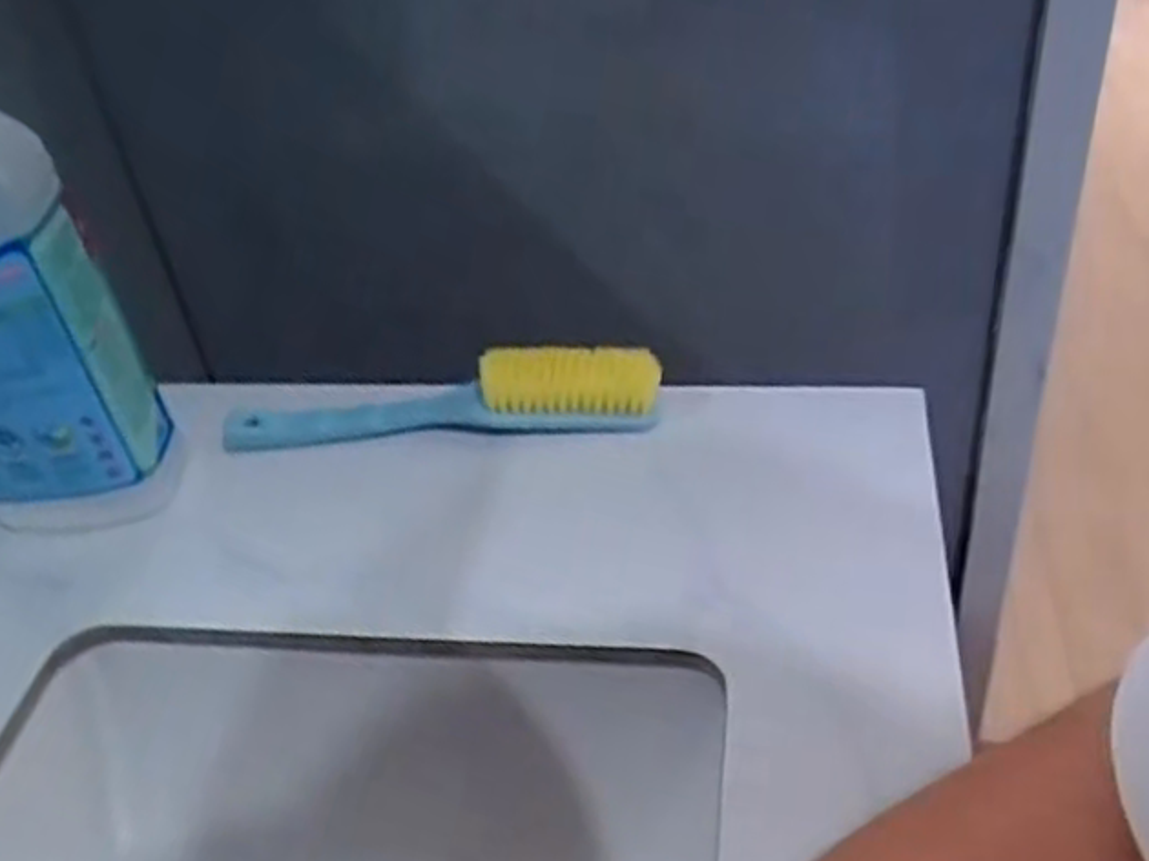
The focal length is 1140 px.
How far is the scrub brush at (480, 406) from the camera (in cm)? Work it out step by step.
Edges: (233, 414), (660, 394)
Physical size parallel to the image plane ≈ 22.1 cm
Size in pixels = √((660 − 233)² + (414 − 394)²) = 427 px
Depth = focal length × physical size ÷ size in pixels = 1140 × 22.1 ÷ 427 = 59.0 cm
